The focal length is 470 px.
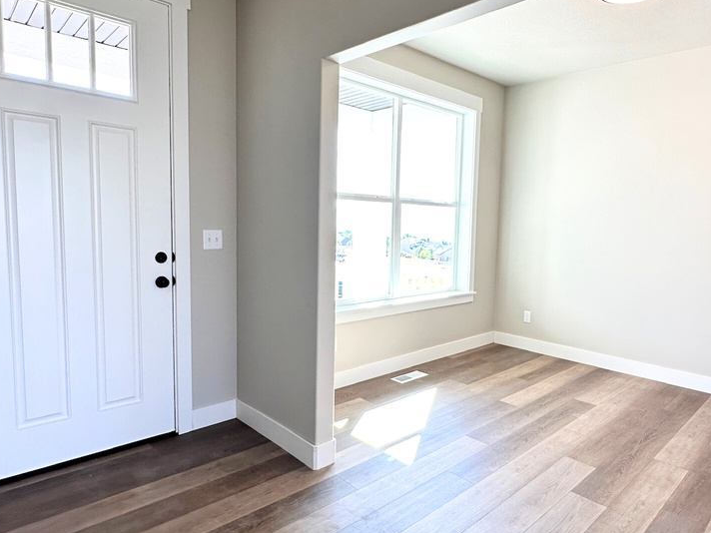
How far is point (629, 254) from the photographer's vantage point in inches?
155

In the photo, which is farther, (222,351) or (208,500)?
(222,351)

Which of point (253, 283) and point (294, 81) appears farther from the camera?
point (253, 283)

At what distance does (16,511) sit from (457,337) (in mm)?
3560

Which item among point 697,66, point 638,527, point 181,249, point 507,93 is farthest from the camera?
point 507,93

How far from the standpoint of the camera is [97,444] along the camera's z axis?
272cm

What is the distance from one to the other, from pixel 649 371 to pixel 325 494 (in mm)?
3145

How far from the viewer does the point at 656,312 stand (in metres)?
3.80

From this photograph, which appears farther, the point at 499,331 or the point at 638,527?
the point at 499,331

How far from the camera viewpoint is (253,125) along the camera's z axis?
290cm

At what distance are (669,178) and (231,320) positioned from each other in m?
3.64

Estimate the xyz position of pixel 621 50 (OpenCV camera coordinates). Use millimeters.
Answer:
(2164, -1756, 3576)

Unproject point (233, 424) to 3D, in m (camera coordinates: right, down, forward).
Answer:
(-0.78, 1.02, 3.11)

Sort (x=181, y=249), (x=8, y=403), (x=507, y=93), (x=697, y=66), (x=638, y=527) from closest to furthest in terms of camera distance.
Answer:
(x=638, y=527), (x=8, y=403), (x=181, y=249), (x=697, y=66), (x=507, y=93)

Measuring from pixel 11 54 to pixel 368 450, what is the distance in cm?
268

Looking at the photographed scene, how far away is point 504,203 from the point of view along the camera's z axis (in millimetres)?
4944

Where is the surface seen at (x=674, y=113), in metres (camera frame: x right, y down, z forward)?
(2.64, -1.27, 3.60)

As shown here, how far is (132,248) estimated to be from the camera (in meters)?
2.73

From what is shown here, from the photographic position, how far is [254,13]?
2.83 metres

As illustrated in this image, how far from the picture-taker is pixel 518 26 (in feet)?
10.6

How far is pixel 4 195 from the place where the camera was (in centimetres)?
237

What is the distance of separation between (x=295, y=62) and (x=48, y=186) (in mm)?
1376

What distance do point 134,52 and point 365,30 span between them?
1.35m
